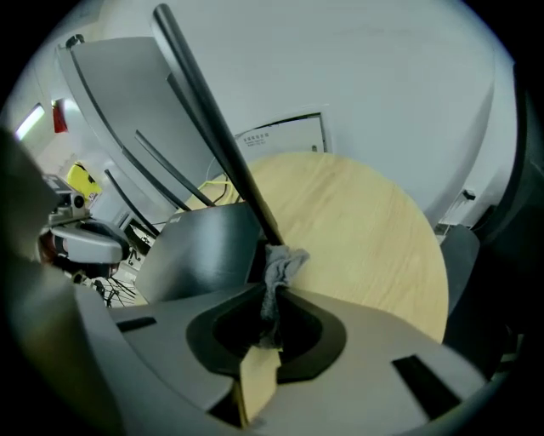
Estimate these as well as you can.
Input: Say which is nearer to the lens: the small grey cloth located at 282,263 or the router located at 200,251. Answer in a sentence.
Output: Of the router located at 200,251 and the small grey cloth located at 282,263, the one nearer the lens is the small grey cloth.
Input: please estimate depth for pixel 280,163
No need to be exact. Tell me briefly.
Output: Along the camera's viewing axis, pixel 280,163 is 13 in out.
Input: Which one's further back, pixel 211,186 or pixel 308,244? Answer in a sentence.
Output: Comparing pixel 211,186 with pixel 308,244, the object at greater depth is pixel 211,186.
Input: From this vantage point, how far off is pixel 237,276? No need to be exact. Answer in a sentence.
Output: Relative to the camera, pixel 237,276 sits at a depth of 4 in.
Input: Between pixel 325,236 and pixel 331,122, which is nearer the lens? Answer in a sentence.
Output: Comparing how far pixel 331,122 and pixel 325,236 are from the camera, the nearer is pixel 325,236.
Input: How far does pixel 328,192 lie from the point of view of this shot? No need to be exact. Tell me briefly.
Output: In camera coordinates, pixel 328,192 has a depth of 8 in.
